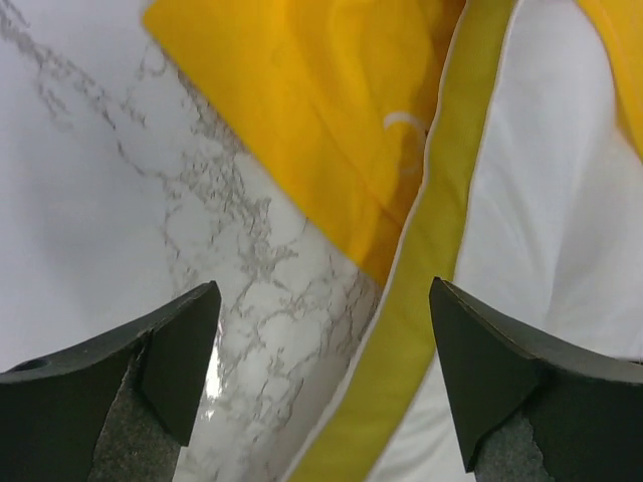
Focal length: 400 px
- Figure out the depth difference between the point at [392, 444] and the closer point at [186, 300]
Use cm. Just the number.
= 7.1
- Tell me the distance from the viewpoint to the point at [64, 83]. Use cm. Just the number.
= 15.3
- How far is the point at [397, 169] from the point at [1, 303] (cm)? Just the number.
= 20.9
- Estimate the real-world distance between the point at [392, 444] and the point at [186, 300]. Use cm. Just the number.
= 13.2
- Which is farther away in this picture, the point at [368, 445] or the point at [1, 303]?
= point at [368, 445]
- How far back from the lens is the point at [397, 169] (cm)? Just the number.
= 24.9
